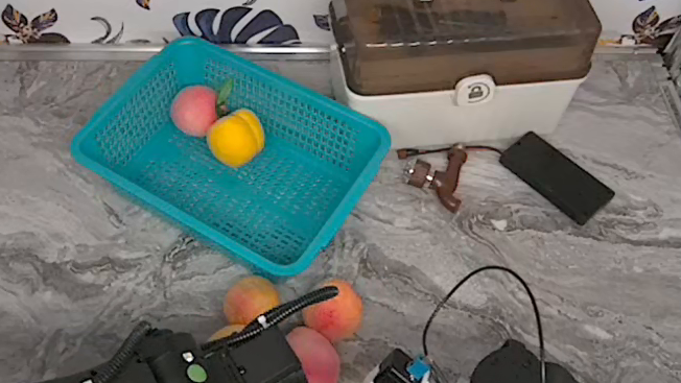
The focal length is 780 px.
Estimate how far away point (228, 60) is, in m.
1.097
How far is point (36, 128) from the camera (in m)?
1.146
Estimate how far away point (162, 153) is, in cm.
111.2
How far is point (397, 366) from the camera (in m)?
0.637
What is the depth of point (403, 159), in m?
1.106
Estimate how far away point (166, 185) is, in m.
1.081
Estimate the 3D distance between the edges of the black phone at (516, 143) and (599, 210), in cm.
14.1
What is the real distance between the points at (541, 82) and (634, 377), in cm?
37.5
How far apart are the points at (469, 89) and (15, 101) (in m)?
0.665
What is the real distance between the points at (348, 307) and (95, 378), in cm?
42.0
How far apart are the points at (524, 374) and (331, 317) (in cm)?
34.1
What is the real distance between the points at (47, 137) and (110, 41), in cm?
22.1
